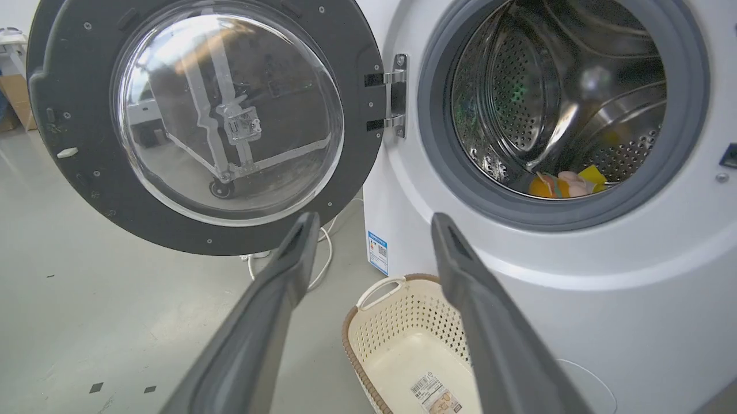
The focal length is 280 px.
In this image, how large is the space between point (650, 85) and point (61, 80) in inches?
35.68

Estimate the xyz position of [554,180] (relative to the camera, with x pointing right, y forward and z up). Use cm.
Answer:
(38.3, 57.0, 5.0)

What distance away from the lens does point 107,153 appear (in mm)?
340

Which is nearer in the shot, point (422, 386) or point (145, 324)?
point (422, 386)

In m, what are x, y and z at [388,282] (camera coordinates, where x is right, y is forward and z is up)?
(0.041, 0.536, -0.148)

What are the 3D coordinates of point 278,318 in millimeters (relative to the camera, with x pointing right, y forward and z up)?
(-23, 73, -30)

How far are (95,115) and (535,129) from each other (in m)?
0.833

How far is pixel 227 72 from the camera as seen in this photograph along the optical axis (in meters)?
0.343

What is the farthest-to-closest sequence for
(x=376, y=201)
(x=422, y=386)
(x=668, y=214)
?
(x=376, y=201), (x=422, y=386), (x=668, y=214)

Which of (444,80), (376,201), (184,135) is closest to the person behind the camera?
(184,135)

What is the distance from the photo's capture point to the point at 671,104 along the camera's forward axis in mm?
250

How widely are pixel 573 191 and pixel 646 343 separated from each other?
0.964 feet

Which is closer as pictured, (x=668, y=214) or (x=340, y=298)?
(x=668, y=214)

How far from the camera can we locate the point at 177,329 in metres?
0.665

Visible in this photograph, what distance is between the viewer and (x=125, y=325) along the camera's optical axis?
67.8 centimetres

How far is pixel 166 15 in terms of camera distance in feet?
1.006

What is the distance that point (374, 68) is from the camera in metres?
0.441

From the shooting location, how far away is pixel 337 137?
407 millimetres

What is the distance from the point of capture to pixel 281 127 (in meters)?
0.388

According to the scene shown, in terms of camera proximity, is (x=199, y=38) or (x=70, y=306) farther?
(x=70, y=306)

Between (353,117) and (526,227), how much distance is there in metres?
0.314

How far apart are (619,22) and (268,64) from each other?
2.046 ft

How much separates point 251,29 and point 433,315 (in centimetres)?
58.5
